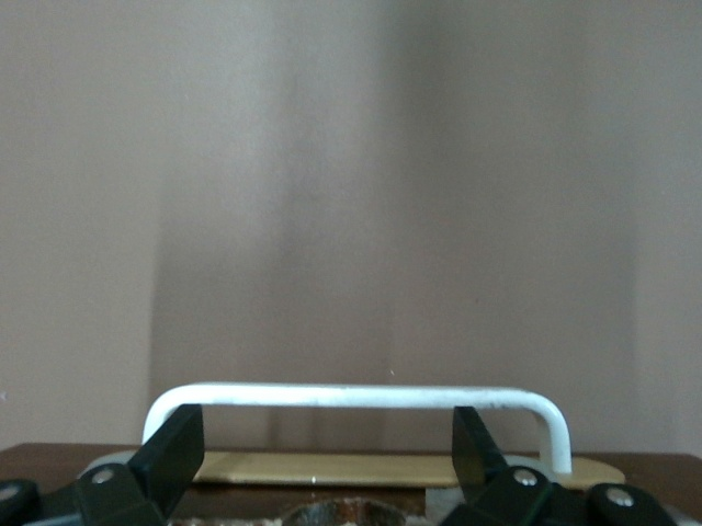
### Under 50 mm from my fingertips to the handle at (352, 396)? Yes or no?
Yes

